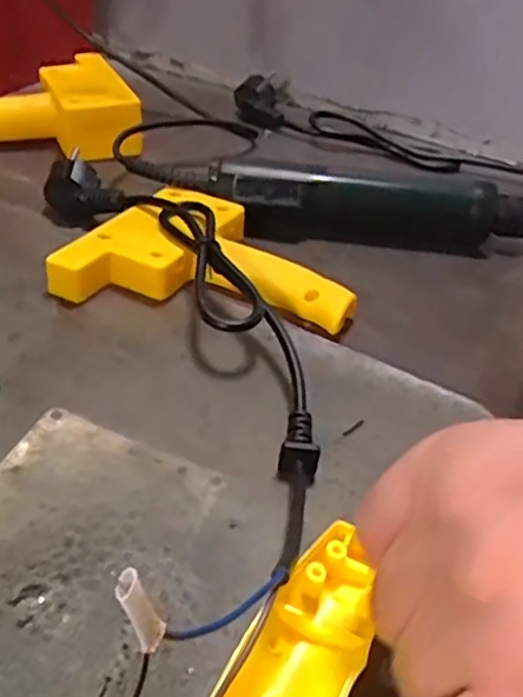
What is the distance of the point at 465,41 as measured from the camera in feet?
2.454

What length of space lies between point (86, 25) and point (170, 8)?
8.6 centimetres

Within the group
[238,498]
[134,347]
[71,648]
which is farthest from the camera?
[134,347]

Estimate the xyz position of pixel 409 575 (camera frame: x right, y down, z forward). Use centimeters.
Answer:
(3.7, 5.7, 17.6)

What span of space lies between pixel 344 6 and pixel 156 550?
1.705 feet

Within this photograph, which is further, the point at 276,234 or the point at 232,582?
the point at 276,234

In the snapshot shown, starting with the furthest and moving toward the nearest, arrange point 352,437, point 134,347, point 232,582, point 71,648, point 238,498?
point 134,347, point 352,437, point 238,498, point 232,582, point 71,648

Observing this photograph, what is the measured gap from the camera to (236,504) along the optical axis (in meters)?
0.283

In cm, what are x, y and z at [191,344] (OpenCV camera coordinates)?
(-3.7, -0.2, 36.6)

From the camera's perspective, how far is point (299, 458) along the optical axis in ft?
0.964

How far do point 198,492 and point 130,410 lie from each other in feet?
0.204

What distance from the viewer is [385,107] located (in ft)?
2.114

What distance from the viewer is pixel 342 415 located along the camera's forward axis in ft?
1.099

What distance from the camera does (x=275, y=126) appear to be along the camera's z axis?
624 mm

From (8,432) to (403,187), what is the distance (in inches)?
11.84

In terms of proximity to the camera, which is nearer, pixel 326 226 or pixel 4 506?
pixel 4 506

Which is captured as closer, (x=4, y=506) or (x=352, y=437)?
(x=4, y=506)

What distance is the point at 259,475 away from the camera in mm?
300

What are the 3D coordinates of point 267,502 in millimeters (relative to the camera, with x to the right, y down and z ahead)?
(3, 64, 288)

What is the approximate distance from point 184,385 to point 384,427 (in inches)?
3.90

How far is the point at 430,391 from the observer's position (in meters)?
0.353

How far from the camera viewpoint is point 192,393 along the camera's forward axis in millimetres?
338

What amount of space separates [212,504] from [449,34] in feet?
2.168
